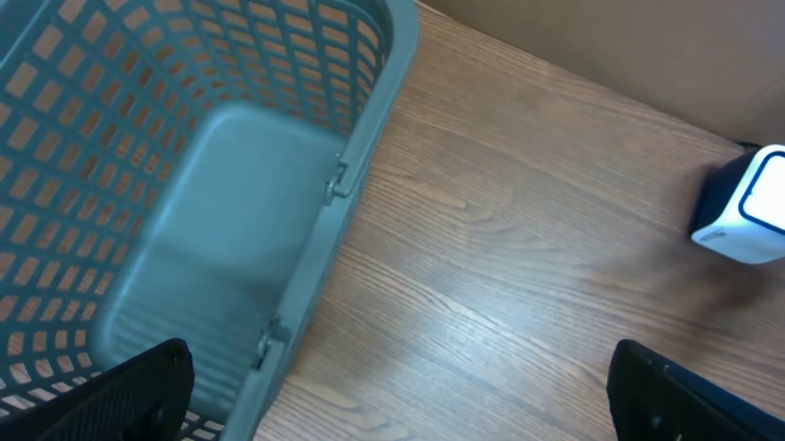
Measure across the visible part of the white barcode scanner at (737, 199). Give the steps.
Physical span ≈ 12.9 cm
Endpoints: (737, 158), (737, 260)
Span in pixels = 260 − 158 = 102 px
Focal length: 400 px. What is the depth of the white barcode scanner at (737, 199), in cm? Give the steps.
Distance = focal length × physical span / span in pixels = 400 × 12.9 / 102 = 50.6 cm
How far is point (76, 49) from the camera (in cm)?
32.6
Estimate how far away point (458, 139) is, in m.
0.56
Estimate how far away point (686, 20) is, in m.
0.45
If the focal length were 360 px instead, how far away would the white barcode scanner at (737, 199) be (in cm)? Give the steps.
Distance = focal length × physical span / span in pixels = 360 × 12.9 / 102 = 45.5 cm
